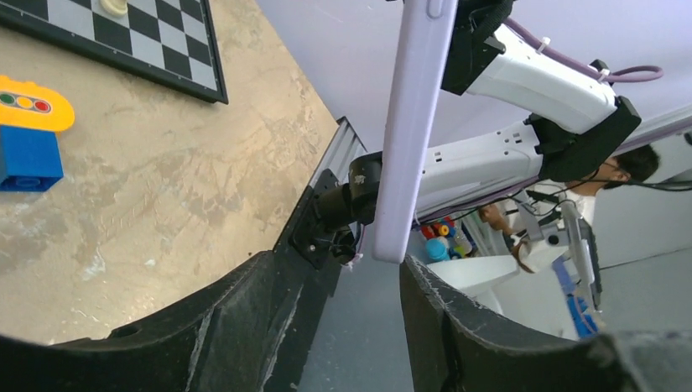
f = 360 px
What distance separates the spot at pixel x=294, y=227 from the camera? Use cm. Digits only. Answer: 52.7
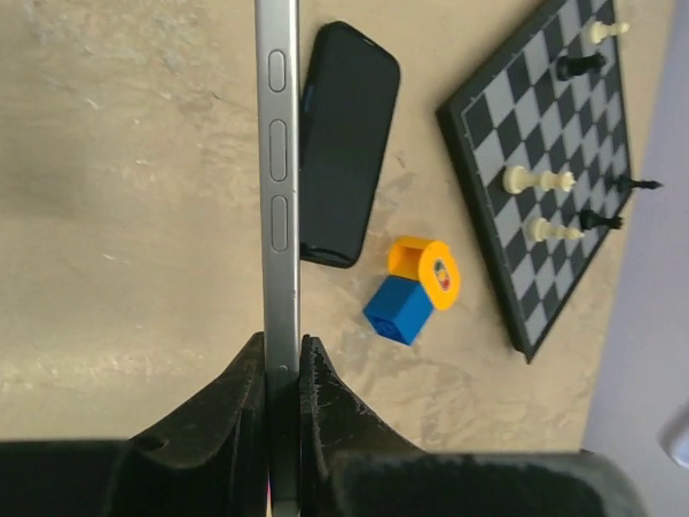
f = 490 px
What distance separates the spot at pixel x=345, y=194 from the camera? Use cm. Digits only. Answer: 33.0
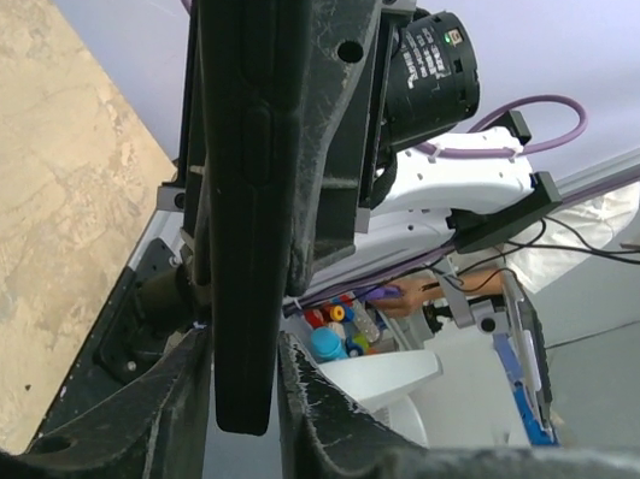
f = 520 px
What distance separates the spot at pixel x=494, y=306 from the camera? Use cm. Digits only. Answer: 88.5
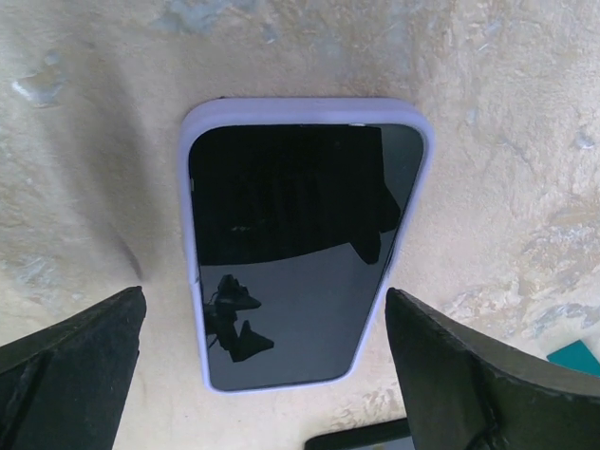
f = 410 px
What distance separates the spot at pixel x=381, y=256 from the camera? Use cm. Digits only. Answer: 15.3
